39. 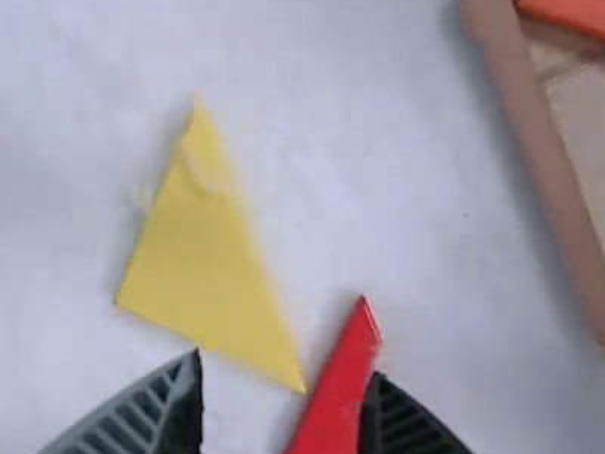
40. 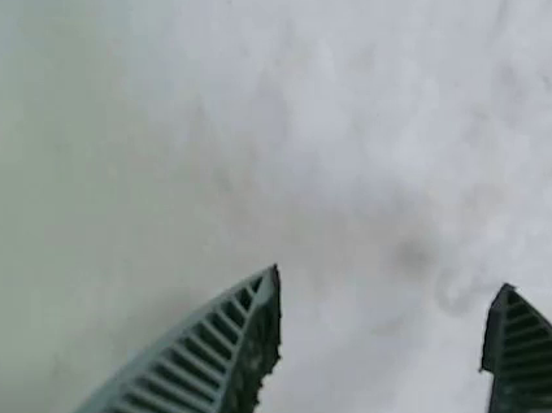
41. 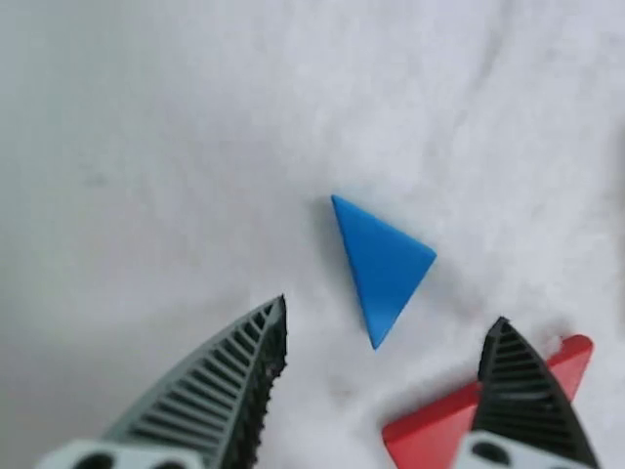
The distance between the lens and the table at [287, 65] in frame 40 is 14.2 centimeters.
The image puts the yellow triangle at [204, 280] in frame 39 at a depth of 21.0 centimeters.
